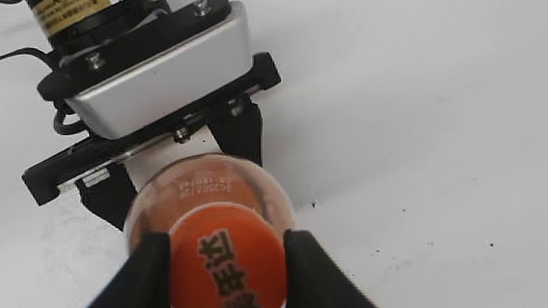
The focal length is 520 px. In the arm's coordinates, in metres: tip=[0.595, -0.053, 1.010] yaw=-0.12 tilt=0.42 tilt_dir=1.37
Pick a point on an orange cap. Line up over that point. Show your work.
Orange cap: pixel (227, 282)
Spot straight below the gripper: (229, 277)
Error right in the picture ≈ -0.001 m
Error up in the picture ≈ 0.000 m
Picture right, in the arm's axes = (cos(yaw), sin(yaw)) = (cos(-0.12), sin(-0.12)) = (0.993, -0.120)
Picture up, in the arm's axes = (-sin(yaw), cos(yaw)) = (0.120, 0.993)
Move = error right × picture right + error up × picture up = -0.001 × (0.993, -0.120) + 0.000 × (0.120, 0.993) = (-0.001, 0.000) m
Target = tip + move = (0.595, -0.053) + (-0.001, 0.000) = (0.594, -0.053) m
Distance to move = √((-0.001)² + 0.000²) = 0.001 m
Lined up before the move (within 0.02 m)? 0.001 < 0.02, so yes
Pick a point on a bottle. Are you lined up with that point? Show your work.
Bottle: pixel (225, 214)
Spot straight below the gripper: (229, 277)
Error right in the picture ≈ -0.001 m
Error up in the picture ≈ 0.014 m
Picture right, in the arm's axes = (cos(yaw), sin(yaw)) = (cos(-0.12), sin(-0.12)) = (0.993, -0.120)
Picture up, in the arm's axes = (-sin(yaw), cos(yaw)) = (0.120, 0.993)
Move = error right × picture right + error up × picture up = -0.001 × (0.993, -0.120) + 0.014 × (0.120, 0.993) = (0.001, 0.014) m
Target = tip + move = (0.595, -0.053) + (0.001, 0.014) = (0.596, -0.039) m
Distance to move = √(0.001² + 0.014²) = 0.014 m
Lined up (within 0.02 m)? 0.014 < 0.02, so yes
